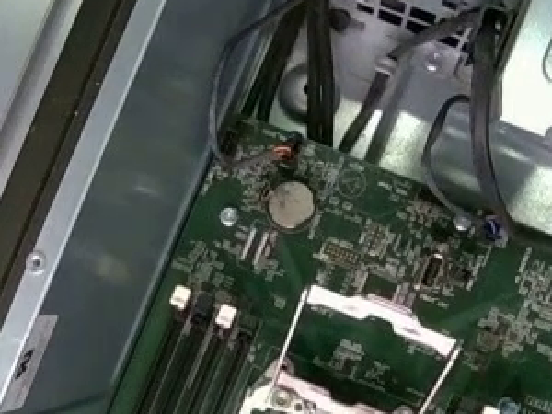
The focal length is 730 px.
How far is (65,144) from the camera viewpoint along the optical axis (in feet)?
0.57

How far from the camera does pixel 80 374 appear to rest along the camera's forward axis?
258mm

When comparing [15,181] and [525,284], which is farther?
[525,284]

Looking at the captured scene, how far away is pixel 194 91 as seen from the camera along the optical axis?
270 millimetres

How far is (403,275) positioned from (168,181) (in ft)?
0.35

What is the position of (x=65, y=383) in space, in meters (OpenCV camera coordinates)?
(-0.073, 0.061, 0.246)

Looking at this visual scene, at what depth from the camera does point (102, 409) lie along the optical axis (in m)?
0.30

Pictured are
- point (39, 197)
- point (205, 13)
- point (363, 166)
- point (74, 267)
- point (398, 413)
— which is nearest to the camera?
point (39, 197)

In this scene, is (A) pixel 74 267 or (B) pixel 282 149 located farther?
(B) pixel 282 149

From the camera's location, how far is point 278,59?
0.34 m

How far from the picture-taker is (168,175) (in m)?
0.28

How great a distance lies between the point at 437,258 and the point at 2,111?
0.22 meters

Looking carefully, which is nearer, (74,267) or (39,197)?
(39,197)

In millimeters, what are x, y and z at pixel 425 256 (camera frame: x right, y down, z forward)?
(64, 21, 310)

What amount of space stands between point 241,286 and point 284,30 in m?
0.12

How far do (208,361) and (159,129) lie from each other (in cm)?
11.0

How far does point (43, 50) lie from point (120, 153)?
17.0 cm

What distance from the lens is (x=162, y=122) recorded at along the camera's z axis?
0.811ft

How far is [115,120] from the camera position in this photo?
0.17 metres

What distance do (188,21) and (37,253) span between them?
9.8 centimetres

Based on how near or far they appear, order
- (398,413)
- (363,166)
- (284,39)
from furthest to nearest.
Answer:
(284,39)
(363,166)
(398,413)

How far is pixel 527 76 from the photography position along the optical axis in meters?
0.24

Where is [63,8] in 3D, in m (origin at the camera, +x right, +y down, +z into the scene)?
(-0.103, -0.095, 0.367)
